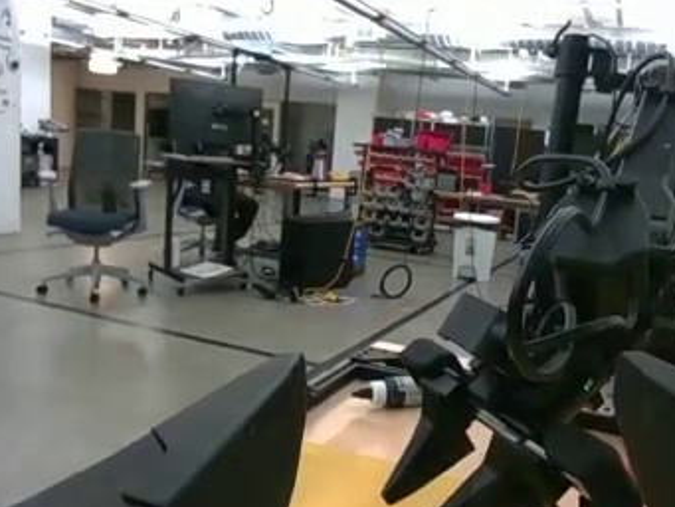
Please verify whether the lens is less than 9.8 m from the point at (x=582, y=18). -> yep
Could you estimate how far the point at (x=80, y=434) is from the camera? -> approximately 253.2 cm
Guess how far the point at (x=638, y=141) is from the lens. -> approximately 48.2 cm
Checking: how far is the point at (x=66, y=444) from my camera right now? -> approximately 243.9 cm
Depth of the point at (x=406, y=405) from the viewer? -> approximately 75.3 cm
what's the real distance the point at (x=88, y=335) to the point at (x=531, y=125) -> approximately 386.0 cm
